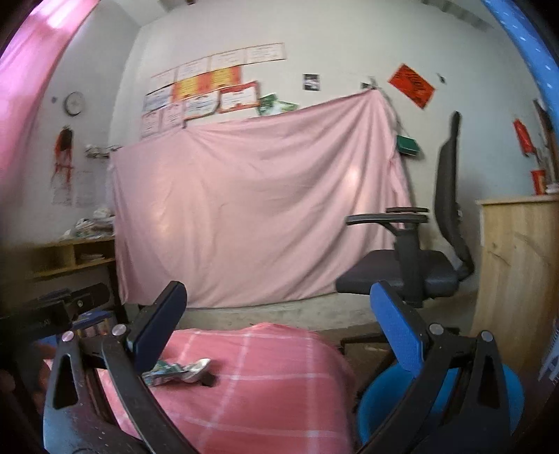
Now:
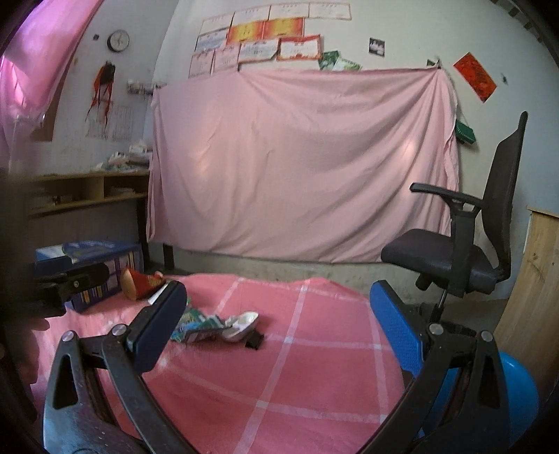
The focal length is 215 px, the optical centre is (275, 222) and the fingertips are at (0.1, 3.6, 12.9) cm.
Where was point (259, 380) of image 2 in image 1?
[211, 408]
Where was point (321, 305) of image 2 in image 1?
[264, 345]
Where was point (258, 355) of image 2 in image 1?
[211, 390]
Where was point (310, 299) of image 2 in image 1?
[254, 342]
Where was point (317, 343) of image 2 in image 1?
[260, 377]
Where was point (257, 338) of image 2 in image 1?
[210, 378]
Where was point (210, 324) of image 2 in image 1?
[172, 370]
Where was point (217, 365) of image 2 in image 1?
[178, 400]
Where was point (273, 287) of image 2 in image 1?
[223, 336]
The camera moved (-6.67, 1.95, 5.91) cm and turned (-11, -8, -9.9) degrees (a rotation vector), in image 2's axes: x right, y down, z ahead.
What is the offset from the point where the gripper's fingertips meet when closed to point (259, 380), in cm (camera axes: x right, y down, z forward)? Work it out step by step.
In image 1: (211, 408)
Lens distortion: too large to triangulate
Depth ~ 16.3 cm
Right of the camera ~ -1.5 cm
Down from the camera ~ 15.0 cm
Offset = (right, down, depth) - fingertips = (-1.5, 15.0, 16.3) - (0.1, 3.6, 12.9) = (-1.6, 11.4, 3.4) cm
Between the fingers? no
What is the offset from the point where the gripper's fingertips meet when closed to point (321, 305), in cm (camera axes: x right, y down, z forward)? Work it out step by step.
In image 1: (264, 345)
Lens distortion: too large to triangulate
Depth ~ 28.3 cm
Right of the camera ~ 6.5 cm
Down from the camera ~ 11.6 cm
Offset = (right, down, depth) - fingertips = (6.5, 11.6, 28.3) - (0.1, 3.6, 12.9) = (6.4, 8.0, 15.4) cm
Between the fingers? no
